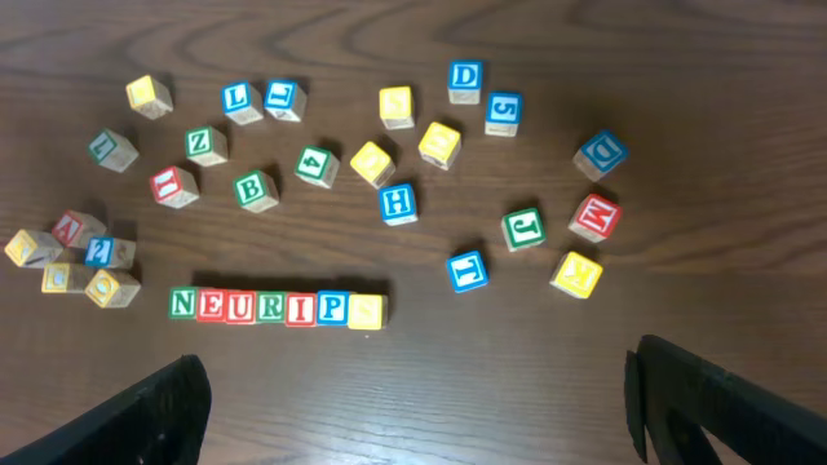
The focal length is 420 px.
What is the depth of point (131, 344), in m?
0.44
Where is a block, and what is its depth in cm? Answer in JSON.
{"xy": [578, 271], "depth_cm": 35.3}
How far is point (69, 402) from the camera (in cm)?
43.9
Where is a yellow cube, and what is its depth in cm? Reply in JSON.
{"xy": [371, 162], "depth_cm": 39.9}
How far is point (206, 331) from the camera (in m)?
0.43
